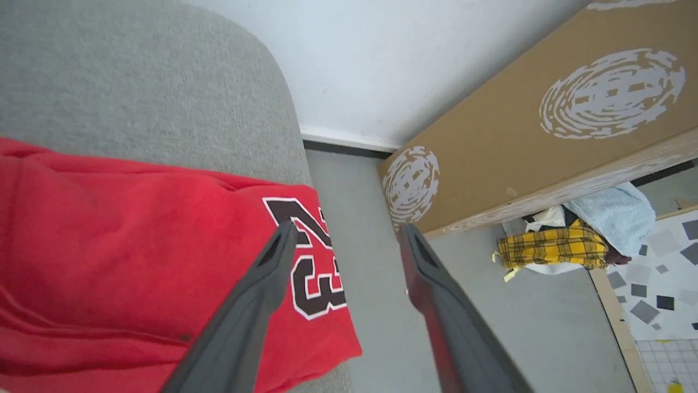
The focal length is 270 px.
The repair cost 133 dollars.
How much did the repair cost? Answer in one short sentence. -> The repair cost 133 dollars.
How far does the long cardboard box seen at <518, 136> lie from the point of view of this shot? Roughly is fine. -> Looks like 20 inches.
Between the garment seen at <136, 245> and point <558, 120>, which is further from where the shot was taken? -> Point <558, 120>, it's more distant.
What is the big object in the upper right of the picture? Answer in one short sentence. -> It is a brown cardboard box with white printed patterns.
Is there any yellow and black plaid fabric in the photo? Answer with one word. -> Yes
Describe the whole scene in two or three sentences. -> A red piece of clothing with black and white lettering or numbers lies on a grey upholstered surface, with the dark jaws of a gripper in front of it. To the right, a patterned box stands on a grey floor against a white wall. Beyond it is a small pile of fabrics, including a checked one and a pale blue one.
